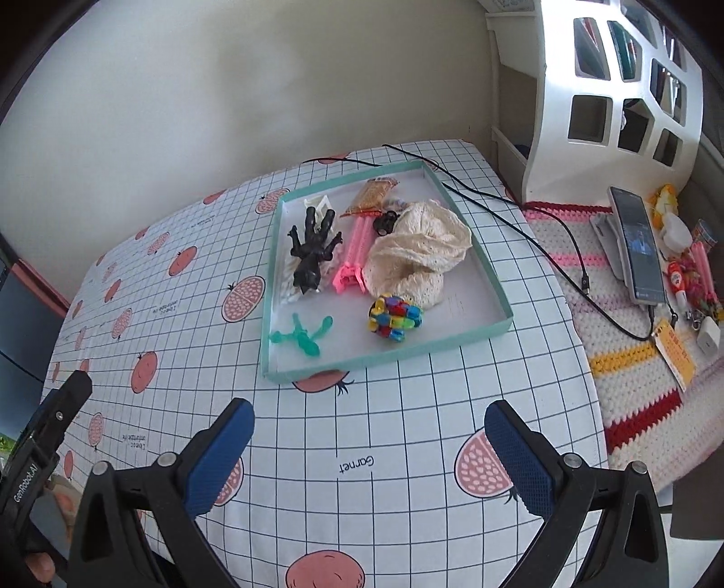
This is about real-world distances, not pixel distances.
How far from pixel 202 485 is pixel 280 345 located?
224mm

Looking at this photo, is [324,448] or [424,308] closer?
[324,448]

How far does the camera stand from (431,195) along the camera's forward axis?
357 mm

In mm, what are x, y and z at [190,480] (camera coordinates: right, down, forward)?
(-49, 45, 56)

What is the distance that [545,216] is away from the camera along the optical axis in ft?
1.006

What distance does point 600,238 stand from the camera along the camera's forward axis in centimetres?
27.4

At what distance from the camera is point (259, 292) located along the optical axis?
334 millimetres

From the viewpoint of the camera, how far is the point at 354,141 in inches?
20.88

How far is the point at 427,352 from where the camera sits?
0.798 ft

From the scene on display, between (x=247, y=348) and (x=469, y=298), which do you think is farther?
(x=247, y=348)

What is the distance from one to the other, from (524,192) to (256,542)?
1.702 feet

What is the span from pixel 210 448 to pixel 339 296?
0.238 meters

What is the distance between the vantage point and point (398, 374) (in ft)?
0.804

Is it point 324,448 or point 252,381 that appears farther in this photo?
point 252,381

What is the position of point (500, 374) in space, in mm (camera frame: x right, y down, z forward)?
(119, 49, 225)

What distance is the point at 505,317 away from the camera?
23.4 centimetres

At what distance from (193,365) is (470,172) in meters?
0.493
